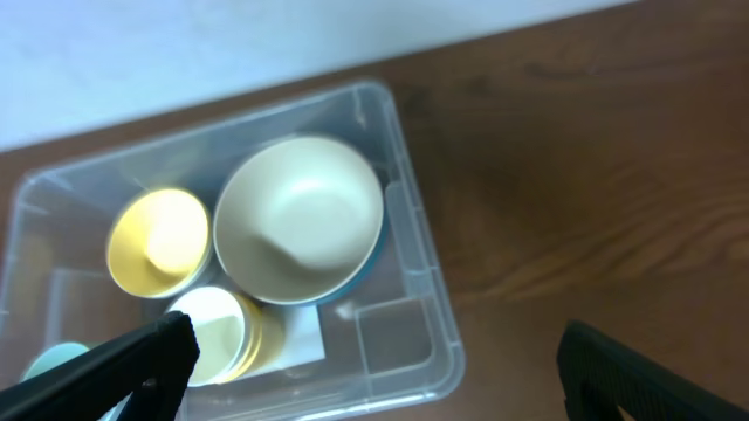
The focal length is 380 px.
Side offset from my fingertips to the yellow bowl seen at (159, 235)? (in meters) Reply in plain English.

Just about 0.242 m left.

Side offset from my fingertips to the container seen at (391, 366)? (in meters) Reply in plain English.

Just about 0.020 m right.

Side offset from my fingertips to the white bowl seen at (300, 208)? (in meters) Reply in plain English.

Just about 0.078 m left.

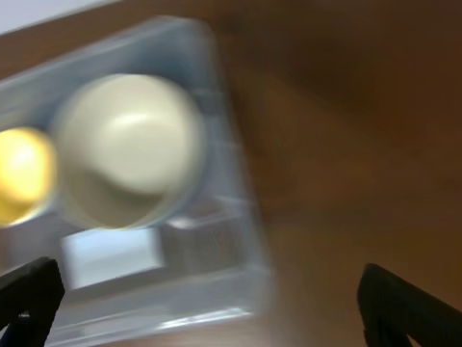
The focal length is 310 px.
Side offset from my fingertips to the container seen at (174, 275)? (in meters) Reply in plain English.

Just about 0.040 m left.

Side offset from my fingertips to the yellow bowl seen at (8, 178)? (in meters) Reply in plain English.

Just about 0.271 m left.

Side offset from my fingertips to the white bowl seen at (129, 138)? (in meters) Reply in plain English.

Just about 0.097 m left.

